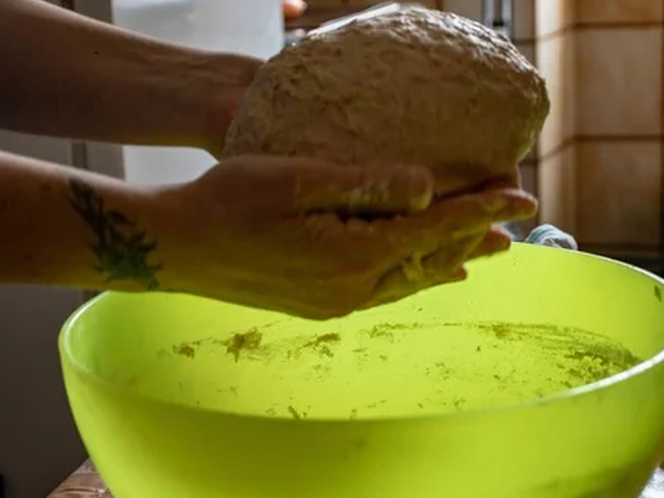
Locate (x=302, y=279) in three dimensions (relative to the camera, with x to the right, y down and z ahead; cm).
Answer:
(-1, 1, 53)

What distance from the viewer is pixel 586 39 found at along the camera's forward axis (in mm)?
2353

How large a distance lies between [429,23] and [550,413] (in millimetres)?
228

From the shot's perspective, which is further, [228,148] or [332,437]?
[228,148]

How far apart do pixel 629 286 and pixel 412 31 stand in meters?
0.19

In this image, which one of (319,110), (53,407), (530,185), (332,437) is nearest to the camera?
(332,437)

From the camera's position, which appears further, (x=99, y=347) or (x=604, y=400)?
(x=99, y=347)

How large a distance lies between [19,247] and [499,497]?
0.23 meters

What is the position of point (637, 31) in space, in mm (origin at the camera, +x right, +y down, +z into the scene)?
(582, -415, 2304)

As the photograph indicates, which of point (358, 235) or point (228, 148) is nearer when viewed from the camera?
point (358, 235)

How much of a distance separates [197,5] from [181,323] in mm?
883

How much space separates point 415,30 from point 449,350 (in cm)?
22

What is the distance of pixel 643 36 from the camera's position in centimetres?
230

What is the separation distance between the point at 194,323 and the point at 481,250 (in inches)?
7.4

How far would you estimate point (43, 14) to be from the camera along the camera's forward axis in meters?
0.83

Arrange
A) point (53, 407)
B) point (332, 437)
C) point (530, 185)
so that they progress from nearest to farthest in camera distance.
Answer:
1. point (332, 437)
2. point (53, 407)
3. point (530, 185)

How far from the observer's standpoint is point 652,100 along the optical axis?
2331 mm

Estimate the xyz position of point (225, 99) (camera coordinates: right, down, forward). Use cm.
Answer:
(-7, -10, 76)

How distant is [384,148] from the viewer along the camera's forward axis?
0.58m

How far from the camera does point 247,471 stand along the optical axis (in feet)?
1.62

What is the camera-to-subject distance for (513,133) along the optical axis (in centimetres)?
61

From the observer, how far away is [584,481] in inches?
20.8

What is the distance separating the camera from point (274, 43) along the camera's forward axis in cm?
173
